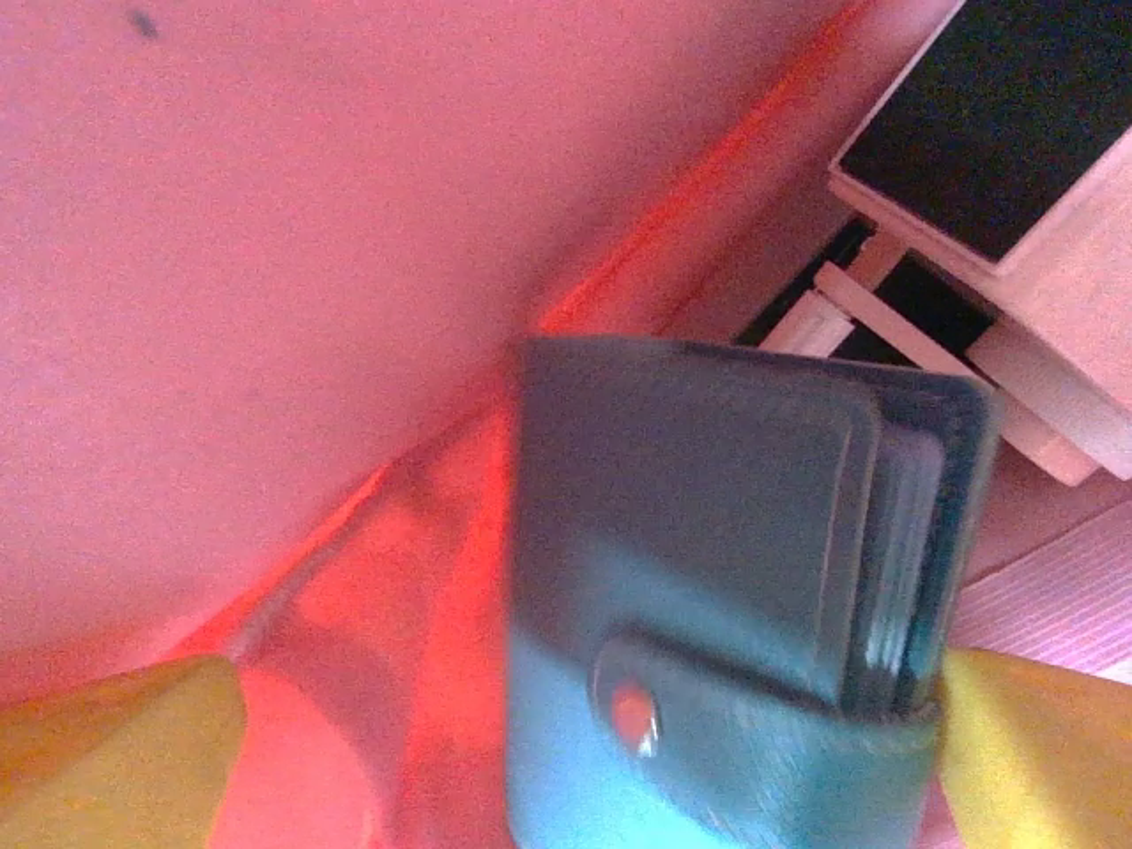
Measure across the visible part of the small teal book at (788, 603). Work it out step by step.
Actual size ≈ 5.9 cm
Opposite edges: (510, 590), (948, 612)
Size in pixels = √((948 − 510)² + (612 − 590)²) = 439 px
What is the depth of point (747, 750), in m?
0.08
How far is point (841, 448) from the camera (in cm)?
6.9
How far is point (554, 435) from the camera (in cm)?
9.8
